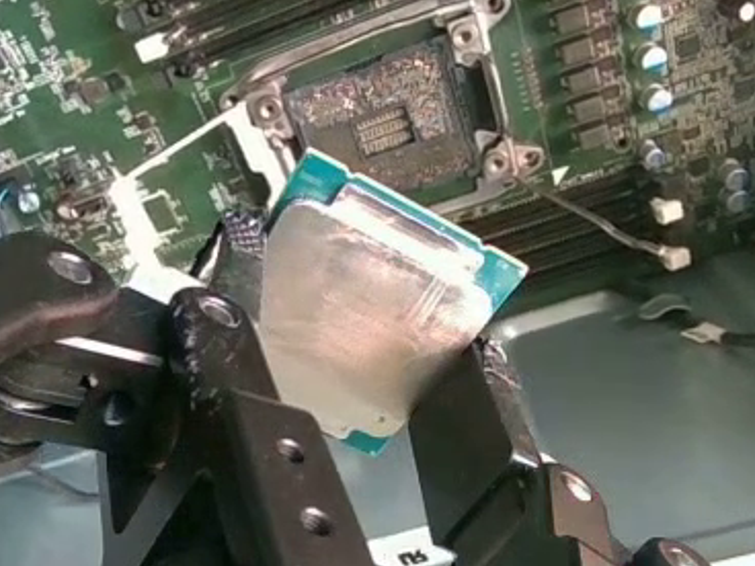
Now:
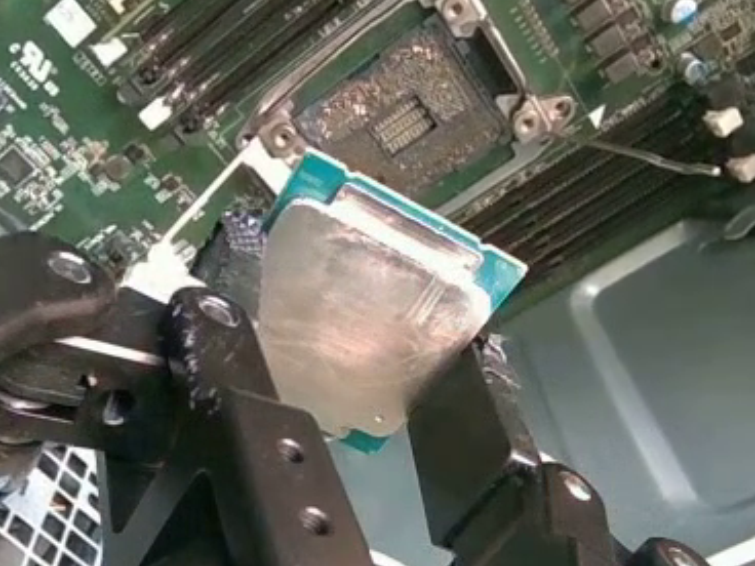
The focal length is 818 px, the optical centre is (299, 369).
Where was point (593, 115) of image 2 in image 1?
[556, 173]
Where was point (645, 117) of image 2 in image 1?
[600, 188]
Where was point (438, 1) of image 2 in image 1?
[450, 24]
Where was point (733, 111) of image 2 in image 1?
[677, 204]
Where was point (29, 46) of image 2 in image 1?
out of view
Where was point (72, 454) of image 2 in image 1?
out of view
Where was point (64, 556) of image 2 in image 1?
out of view
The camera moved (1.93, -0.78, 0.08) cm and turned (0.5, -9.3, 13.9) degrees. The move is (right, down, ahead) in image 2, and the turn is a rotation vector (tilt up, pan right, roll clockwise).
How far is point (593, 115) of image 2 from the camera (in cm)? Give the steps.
In image 1: (556, 173)
Lens distortion: small
Without the rotation = (556, 173) rotated by (-0.5, 9.3, -13.9) degrees = (650, 93)
Disparity in x = 650 - 593 = 57 px
Pixels from centre = 650 - 299 = 351 px
Depth = (focal length * move right - pixels from centre * move ahead) / disparity = (818 * 1.93 - 351 * 0.08) / 57 = (1578.74 - 28.08) / 57 = 1550.66 / 57 = 27.2 cm
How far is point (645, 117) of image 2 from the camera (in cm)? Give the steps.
In image 1: (600, 188)
Lens distortion: small
Without the rotation = (600, 188) rotated by (-0.5, 9.3, -13.9) degrees = (702, 94)
Disparity in x = 702 - 645 = 57 px
Pixels from centre = 702 - 299 = 403 px
Depth = (focal length * move right - pixels from centre * move ahead) / disparity = (818 * 1.93 - 403 * 0.08) / 57 = (1578.74 - 32.24) / 57 = 1546.5 / 57 = 27.1 cm
